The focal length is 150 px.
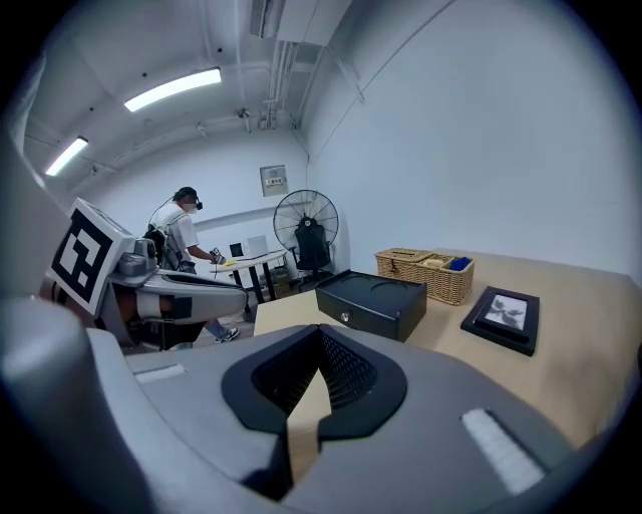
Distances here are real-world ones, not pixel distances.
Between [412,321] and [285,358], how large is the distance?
282 millimetres

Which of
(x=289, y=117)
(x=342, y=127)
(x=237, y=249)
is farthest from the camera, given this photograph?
(x=289, y=117)

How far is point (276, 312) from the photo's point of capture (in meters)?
0.436

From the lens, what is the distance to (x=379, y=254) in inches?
20.71

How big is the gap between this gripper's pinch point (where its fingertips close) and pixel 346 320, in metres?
0.230

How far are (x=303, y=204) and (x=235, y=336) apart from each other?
1.696 metres

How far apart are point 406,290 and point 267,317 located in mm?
381

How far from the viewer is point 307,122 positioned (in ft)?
7.052

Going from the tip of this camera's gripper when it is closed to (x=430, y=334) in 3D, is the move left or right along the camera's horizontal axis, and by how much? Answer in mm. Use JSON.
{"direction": "right", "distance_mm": 218}

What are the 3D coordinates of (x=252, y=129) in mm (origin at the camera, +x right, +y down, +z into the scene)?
(-1298, -2292, 2205)

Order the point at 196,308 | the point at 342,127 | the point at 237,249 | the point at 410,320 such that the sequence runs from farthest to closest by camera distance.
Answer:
the point at 237,249 > the point at 342,127 > the point at 410,320 > the point at 196,308

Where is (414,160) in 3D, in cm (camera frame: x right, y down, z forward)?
(58.4, -58.0, 77.9)

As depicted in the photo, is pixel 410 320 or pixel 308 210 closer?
pixel 410 320

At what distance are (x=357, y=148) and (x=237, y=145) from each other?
7.507ft

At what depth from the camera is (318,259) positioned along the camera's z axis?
2.329 metres

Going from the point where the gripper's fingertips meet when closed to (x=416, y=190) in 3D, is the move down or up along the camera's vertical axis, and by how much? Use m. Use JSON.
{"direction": "up", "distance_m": 0.449}

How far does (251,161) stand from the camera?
231.2cm

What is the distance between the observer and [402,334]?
9.09 inches

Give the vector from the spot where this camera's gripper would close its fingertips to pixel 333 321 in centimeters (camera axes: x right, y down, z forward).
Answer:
(3.5, 11.8, 24.4)

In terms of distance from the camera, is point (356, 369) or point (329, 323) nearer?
point (356, 369)

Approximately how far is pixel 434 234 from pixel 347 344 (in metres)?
1.003

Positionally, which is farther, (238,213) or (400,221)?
(238,213)

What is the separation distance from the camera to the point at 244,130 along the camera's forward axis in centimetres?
216.7

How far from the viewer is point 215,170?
2.142 meters

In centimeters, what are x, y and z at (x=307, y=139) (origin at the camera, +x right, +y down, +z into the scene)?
(-26.5, -204.7, 235.8)

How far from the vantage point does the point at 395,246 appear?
114.4cm

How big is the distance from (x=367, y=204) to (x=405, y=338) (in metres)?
1.309
